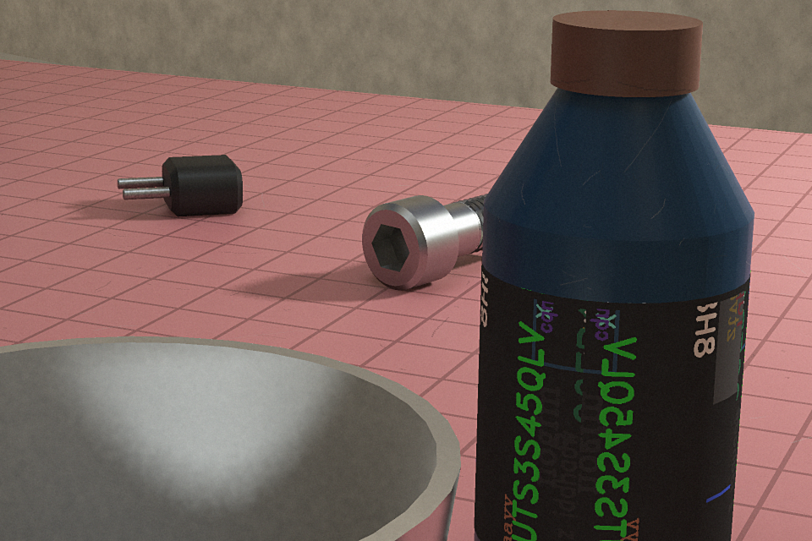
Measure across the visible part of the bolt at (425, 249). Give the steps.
Real span ~ 3.1 cm
Edge pixels: (424, 195), (426, 283)
Apparent span = sqrt((426 - 424)**2 + (283 - 195)**2) = 88 px
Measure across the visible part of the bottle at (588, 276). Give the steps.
Real span ~ 5.4 cm
Edge pixels: (482, 273), (750, 281)
Apparent span = sqrt((750 - 482)**2 + (281 - 273)**2) = 268 px
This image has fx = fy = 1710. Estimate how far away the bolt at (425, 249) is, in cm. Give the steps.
Distance from the camera = focal length * real span / apparent span = 1710 * 3.1 / 88 = 60.2 cm
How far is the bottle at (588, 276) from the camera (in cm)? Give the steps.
Distance from the camera = focal length * real span / apparent span = 1710 * 5.4 / 268 = 34.5 cm
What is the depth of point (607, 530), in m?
0.344
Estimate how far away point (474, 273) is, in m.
0.620
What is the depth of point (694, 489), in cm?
34.6
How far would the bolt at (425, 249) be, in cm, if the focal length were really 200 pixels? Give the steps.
Distance from the camera = focal length * real span / apparent span = 200 * 3.1 / 88 = 7.0 cm
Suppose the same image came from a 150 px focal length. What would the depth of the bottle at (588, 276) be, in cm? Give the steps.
Distance from the camera = focal length * real span / apparent span = 150 * 5.4 / 268 = 3.0 cm
